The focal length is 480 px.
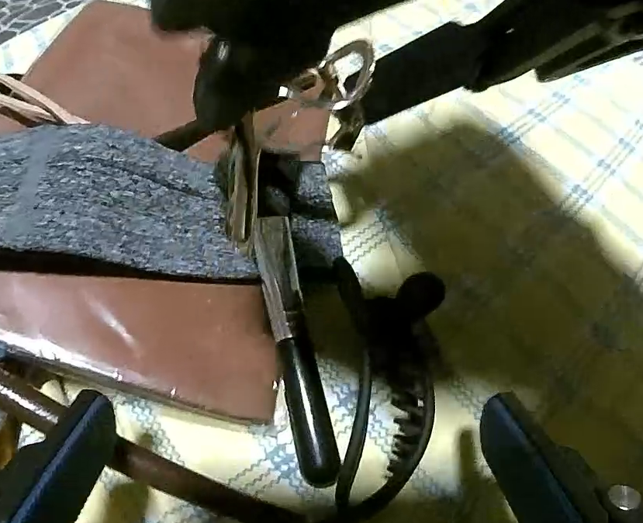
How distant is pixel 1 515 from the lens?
5.9 cm

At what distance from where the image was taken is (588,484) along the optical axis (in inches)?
2.88

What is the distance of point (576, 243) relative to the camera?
0.608 ft

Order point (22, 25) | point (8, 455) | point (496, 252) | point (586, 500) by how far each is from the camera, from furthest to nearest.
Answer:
point (22, 25) → point (496, 252) → point (8, 455) → point (586, 500)

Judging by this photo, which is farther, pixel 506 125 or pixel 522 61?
pixel 506 125

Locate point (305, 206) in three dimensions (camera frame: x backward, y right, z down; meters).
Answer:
(-0.178, -0.006, -0.020)

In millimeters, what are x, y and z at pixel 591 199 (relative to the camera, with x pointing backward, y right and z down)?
(-199, 127, -29)

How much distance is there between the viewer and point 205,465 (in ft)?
0.457

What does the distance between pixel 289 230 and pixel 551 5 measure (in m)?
0.112

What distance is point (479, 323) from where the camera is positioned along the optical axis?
0.167 metres

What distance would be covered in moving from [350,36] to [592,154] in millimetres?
156

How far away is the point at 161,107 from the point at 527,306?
0.546ft

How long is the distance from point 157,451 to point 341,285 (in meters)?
0.085

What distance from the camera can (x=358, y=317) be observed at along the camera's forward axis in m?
0.159

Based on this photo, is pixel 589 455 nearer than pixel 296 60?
No

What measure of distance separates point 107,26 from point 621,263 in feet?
0.861

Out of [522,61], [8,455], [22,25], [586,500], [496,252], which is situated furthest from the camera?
[22,25]

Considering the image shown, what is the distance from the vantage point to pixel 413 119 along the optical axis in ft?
0.744

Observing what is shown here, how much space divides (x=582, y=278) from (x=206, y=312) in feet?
0.480

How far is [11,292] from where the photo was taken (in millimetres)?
129

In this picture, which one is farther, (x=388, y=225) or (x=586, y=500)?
(x=388, y=225)

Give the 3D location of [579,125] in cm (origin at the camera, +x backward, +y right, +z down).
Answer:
(-22.8, 14.1, -7.4)

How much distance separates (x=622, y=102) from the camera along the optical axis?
9.56 inches
